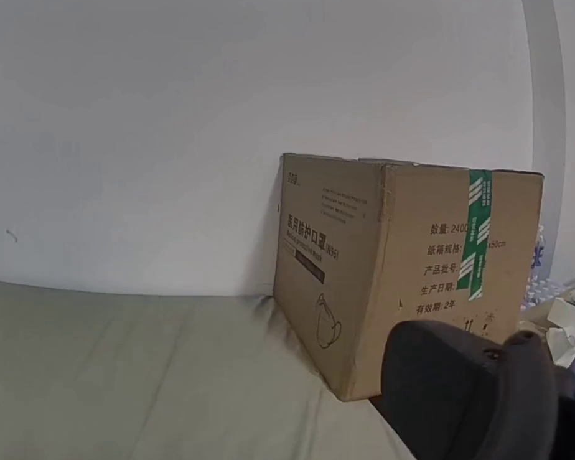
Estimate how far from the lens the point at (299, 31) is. 1114 millimeters
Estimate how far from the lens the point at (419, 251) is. 689 millimeters
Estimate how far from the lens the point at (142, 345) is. 820 millimeters
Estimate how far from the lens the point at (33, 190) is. 940 millimeters
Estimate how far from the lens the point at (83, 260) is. 1048 millimeters
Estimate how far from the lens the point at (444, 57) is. 1339 millimeters
